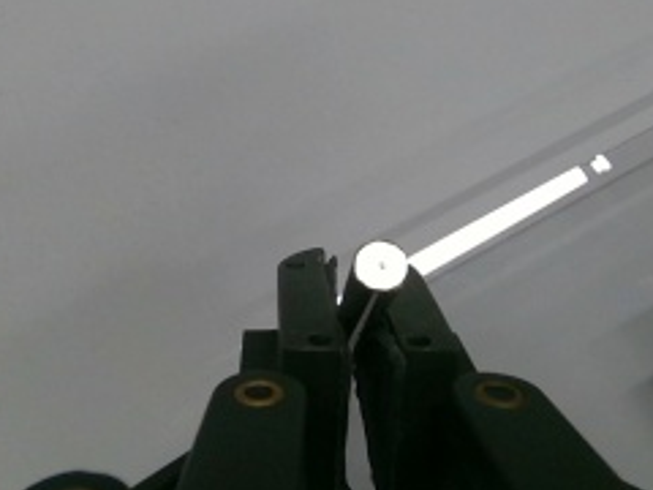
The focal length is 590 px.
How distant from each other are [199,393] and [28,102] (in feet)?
0.355

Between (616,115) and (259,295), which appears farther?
(616,115)

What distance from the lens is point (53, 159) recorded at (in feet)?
0.554

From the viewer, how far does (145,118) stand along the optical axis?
0.176 meters

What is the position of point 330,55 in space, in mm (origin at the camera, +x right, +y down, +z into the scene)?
(1, -60, 189)

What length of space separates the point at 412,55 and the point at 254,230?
0.078 m

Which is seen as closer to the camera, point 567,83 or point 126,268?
point 126,268

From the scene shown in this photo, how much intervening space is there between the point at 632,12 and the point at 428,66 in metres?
0.071

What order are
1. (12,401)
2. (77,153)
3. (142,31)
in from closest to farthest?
(12,401) → (77,153) → (142,31)

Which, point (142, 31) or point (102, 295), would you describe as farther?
point (142, 31)

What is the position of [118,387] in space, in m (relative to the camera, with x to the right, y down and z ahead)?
(-0.051, 0.035, 0.140)

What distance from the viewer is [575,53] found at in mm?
192

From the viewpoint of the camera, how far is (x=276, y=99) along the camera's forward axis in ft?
0.593

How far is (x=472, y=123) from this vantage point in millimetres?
179

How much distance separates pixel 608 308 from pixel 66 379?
13.6cm

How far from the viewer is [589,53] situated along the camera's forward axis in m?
0.192

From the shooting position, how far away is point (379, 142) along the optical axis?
0.574 ft

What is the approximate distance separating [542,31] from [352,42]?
61 mm

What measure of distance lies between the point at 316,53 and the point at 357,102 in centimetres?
2.3

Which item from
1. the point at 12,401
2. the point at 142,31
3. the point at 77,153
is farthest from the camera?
the point at 142,31

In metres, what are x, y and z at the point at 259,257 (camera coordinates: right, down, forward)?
(-0.018, 0.003, 0.157)

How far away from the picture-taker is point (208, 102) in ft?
0.589

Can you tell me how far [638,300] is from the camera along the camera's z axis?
0.156 metres
